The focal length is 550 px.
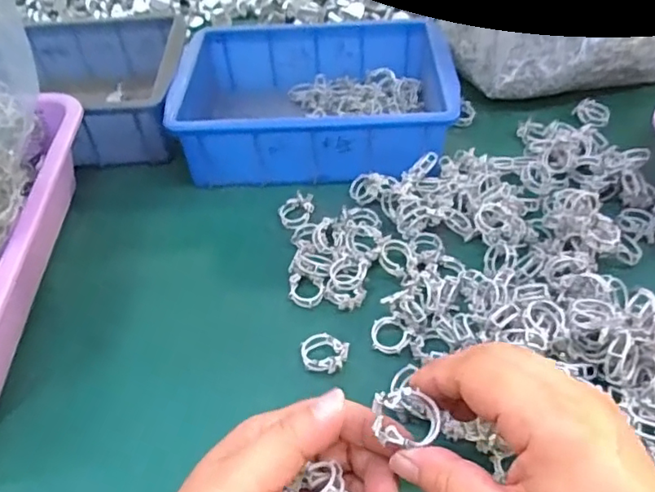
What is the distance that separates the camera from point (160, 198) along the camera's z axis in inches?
19.89

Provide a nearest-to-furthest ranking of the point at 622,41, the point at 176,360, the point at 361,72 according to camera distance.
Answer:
the point at 176,360 < the point at 622,41 < the point at 361,72

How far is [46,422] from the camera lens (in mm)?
349

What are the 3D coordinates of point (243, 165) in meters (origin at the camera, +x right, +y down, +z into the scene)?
(-0.073, -0.070, 0.481)

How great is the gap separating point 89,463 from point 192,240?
0.629 ft

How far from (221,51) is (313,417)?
0.449m

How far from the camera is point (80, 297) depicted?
0.416 metres

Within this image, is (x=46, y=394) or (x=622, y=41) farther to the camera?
(x=622, y=41)

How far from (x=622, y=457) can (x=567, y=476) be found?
2.1 cm

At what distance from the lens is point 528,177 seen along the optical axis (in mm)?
460

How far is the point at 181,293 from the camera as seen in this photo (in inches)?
16.63

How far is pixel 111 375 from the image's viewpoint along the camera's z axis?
1.214 feet

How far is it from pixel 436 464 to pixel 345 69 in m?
0.451

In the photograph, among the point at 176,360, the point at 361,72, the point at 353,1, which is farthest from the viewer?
the point at 353,1

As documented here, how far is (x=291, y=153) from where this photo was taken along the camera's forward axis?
0.473m

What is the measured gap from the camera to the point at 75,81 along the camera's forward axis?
0.625m

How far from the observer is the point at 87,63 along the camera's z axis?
2.012 ft

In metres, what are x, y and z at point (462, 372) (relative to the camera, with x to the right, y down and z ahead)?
(0.054, 0.050, 0.221)

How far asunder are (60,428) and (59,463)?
0.077ft

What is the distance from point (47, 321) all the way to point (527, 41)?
0.486 m

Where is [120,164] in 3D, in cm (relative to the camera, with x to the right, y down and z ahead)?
(-19.7, -7.7, 52.6)

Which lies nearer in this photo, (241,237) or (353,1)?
(241,237)

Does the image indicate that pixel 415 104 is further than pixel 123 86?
No
